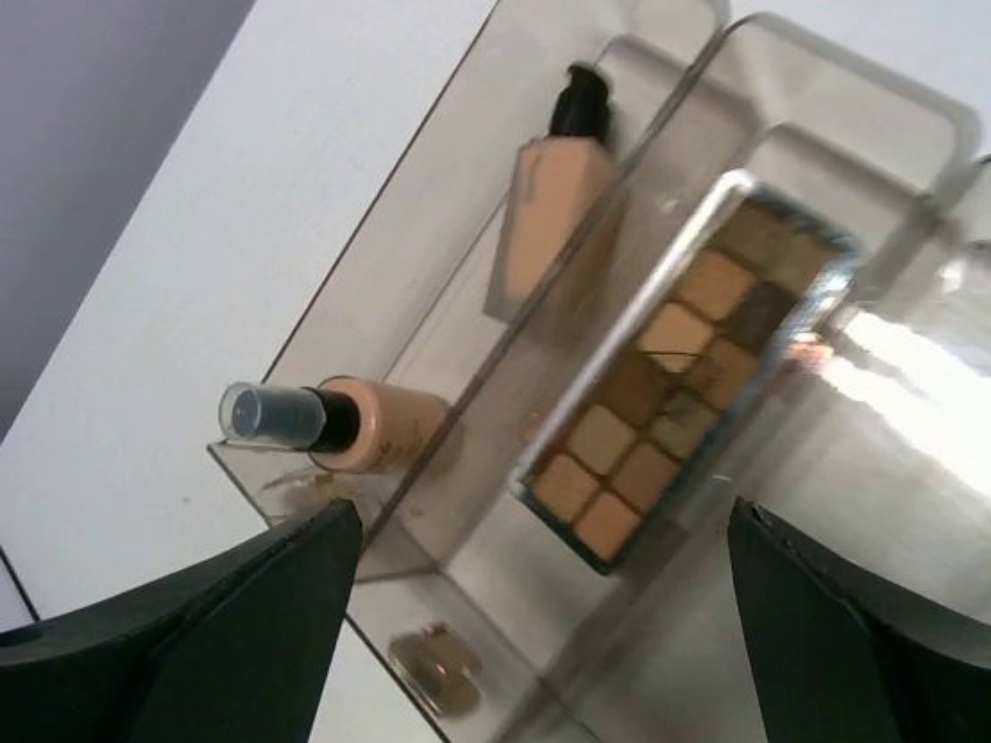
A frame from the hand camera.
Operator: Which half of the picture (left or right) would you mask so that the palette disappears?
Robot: Right
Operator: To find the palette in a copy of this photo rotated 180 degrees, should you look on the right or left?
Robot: Left
